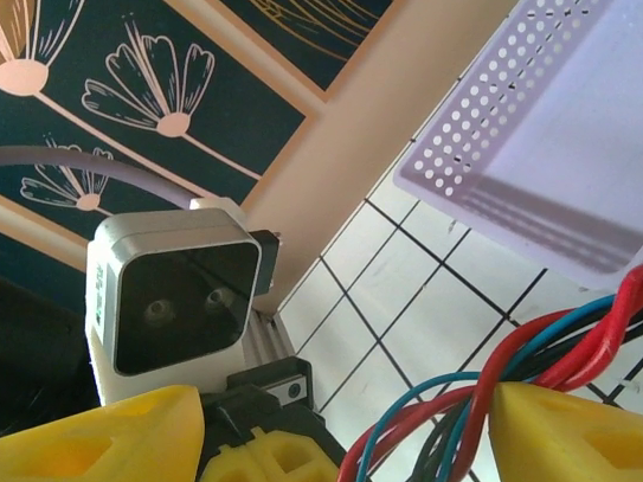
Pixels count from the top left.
[INFO] farther from camera (the point at (289, 236) vs the point at (92, 29)): point at (289, 236)
[INFO] depth of the point at (577, 432) (centimetres): 6.8
[INFO] the point at (72, 377) farther than the point at (171, 334) by (centimetres): 6.3
[INFO] estimated depth of the point at (226, 47) (centimetres): 58.8
[INFO] camera range to the point at (366, 394) (centimetres): 44.2
